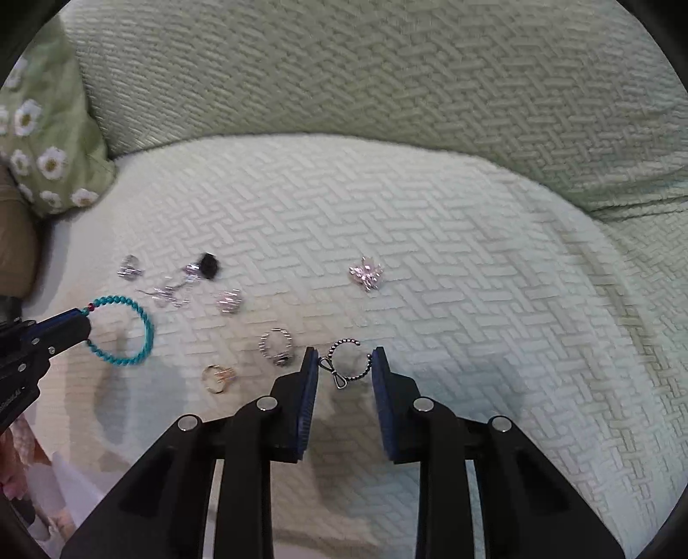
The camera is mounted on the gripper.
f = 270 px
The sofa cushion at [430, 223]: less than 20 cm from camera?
Yes

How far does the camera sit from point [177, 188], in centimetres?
19.9

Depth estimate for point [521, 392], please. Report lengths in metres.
0.119

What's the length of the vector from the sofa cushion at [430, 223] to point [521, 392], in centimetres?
11.9

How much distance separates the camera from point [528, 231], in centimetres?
14.5

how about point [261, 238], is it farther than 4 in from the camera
Yes

